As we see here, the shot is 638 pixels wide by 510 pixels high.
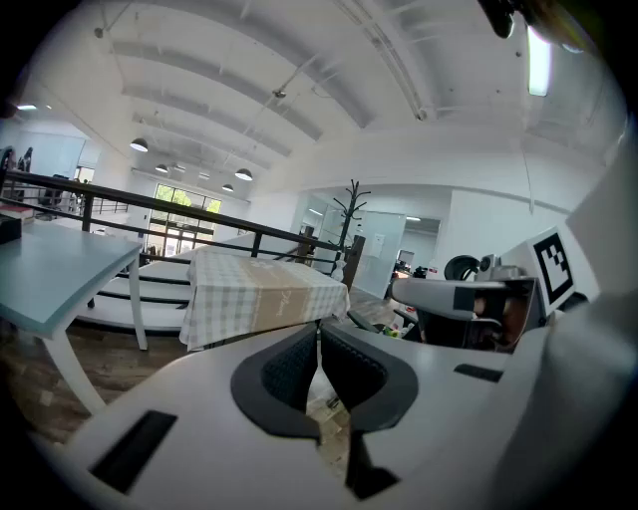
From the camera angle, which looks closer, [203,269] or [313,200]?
[203,269]

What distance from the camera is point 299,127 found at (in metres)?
2.99

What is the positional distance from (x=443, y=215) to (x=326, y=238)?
3.29 metres

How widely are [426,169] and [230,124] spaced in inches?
180.33

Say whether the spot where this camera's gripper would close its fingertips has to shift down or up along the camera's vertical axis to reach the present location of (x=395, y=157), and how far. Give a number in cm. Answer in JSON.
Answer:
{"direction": "up", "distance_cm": 160.6}

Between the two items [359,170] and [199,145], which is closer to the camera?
[359,170]

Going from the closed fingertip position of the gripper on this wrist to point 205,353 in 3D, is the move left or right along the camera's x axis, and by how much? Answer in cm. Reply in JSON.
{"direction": "left", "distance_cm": 6.6}

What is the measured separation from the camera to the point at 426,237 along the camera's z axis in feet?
14.72

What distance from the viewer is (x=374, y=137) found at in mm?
2366

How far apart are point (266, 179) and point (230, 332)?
5.69 m

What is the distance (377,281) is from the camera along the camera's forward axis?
3.91 meters

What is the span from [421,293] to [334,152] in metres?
3.75

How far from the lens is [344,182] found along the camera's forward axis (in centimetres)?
276.9

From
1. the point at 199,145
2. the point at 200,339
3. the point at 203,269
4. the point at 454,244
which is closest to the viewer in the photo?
the point at 200,339

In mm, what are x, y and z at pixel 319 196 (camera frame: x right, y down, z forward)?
(20, -1753, 4510)

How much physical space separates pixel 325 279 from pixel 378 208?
11.689ft

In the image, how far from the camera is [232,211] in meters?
5.81

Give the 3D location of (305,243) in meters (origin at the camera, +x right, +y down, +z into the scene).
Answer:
(-0.143, -0.103, 1.616)

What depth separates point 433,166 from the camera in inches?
64.34

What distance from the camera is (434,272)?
2.43 metres

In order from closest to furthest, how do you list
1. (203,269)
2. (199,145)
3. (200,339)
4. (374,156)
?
(200,339) < (203,269) < (374,156) < (199,145)

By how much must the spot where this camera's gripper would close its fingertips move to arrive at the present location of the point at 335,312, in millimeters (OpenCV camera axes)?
(125, 422, 1047)

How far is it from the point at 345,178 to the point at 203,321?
302.1cm

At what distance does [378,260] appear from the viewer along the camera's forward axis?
3.97 meters

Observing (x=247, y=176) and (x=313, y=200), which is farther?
(x=313, y=200)

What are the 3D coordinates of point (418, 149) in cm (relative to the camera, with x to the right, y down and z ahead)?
(151.7, -158.1, 179.2)

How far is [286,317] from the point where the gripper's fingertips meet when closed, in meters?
0.81
